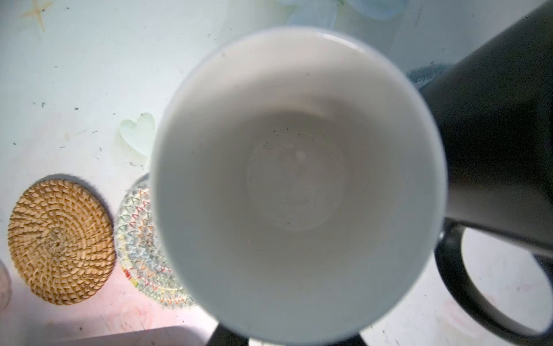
camera range to the surface at (x=135, y=280) = 17.4 centimetres
sensor-to-surface at (x=191, y=12) distance = 15.8 centimetres
the surface at (x=126, y=264) camera distance = 17.4 centimetres
the surface at (x=149, y=121) depth estimate = 16.7 centimetres
est. distance the surface at (x=126, y=264) to the surface at (x=135, y=280) = 1.6 centimetres
the surface at (x=472, y=260) observed depth = 14.6 centimetres
the surface at (x=149, y=121) to the surface at (x=79, y=289) dist = 15.8 centimetres
